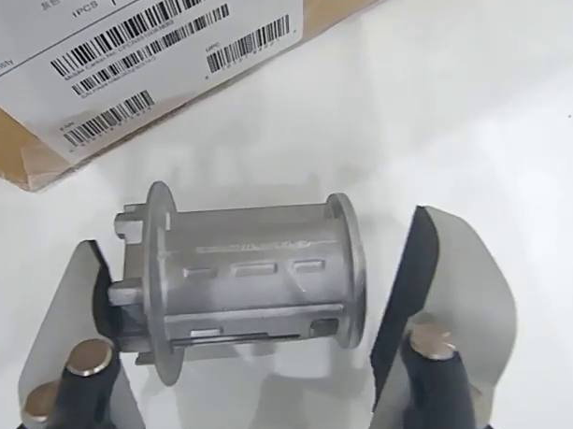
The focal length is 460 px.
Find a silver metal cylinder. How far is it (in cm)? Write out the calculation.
Pixel: (261, 273)
Endpoints: (120, 280), (365, 296)
Apparent size = √((365 − 120)² + (296 − 280)²) = 246 px
True size ≈ 6.0 cm
Distance = focal length × true size / apparent size = 460 × 6.0 / 246 = 11.2 cm
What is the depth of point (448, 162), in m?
0.168
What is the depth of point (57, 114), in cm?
14.7
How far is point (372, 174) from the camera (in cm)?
16.9
